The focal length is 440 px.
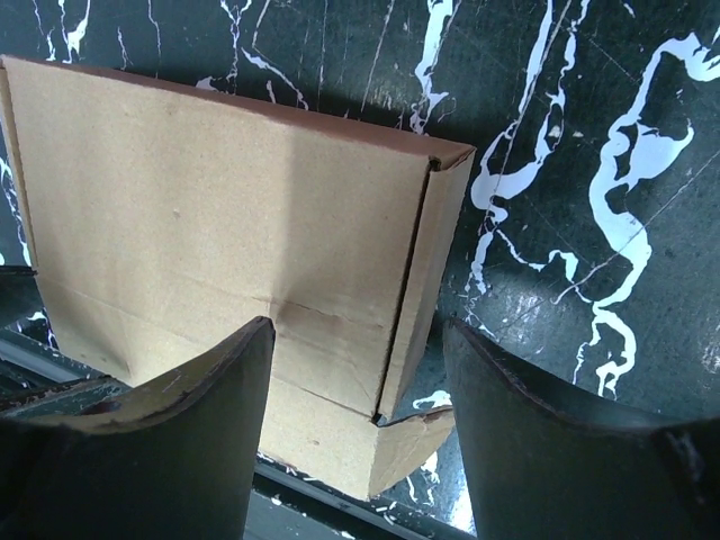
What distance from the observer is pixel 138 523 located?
65 mm

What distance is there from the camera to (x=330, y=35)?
6.48 inches

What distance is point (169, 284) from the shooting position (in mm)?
171

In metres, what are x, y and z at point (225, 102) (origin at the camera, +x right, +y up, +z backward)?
(-0.044, 0.055, -0.139)

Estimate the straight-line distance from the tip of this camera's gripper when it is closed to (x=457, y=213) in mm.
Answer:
55

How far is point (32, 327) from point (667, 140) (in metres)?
0.400

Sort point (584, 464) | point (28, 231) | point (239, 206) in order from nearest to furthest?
1. point (584, 464)
2. point (239, 206)
3. point (28, 231)

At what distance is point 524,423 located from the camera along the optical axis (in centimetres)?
7.7

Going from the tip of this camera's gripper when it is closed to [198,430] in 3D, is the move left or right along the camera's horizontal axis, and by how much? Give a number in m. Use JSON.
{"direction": "left", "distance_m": 0.029}

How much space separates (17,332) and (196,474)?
350mm

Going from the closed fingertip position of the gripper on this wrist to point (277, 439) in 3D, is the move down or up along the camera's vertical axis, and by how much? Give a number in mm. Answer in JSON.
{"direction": "down", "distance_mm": 48}

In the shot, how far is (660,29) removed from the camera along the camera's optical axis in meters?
0.128

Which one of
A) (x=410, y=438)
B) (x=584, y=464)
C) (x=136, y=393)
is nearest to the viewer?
(x=584, y=464)

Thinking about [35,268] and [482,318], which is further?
[35,268]

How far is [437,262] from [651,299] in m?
0.080

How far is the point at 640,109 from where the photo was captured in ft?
0.447

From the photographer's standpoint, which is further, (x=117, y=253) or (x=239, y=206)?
(x=117, y=253)

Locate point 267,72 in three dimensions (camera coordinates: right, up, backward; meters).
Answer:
(-0.040, 0.083, -0.180)

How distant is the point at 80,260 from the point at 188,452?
150mm

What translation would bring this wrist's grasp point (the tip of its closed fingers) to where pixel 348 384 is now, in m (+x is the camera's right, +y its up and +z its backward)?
(-0.004, -0.018, -0.002)

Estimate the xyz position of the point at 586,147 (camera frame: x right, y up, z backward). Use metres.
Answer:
(0.074, 0.042, -0.146)

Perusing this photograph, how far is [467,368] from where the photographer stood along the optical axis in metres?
0.117

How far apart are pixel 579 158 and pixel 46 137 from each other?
19.9 cm

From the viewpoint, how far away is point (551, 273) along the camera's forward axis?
165 millimetres

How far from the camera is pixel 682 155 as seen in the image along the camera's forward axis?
0.448 ft

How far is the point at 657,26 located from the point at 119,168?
0.182 meters

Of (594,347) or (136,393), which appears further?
(594,347)
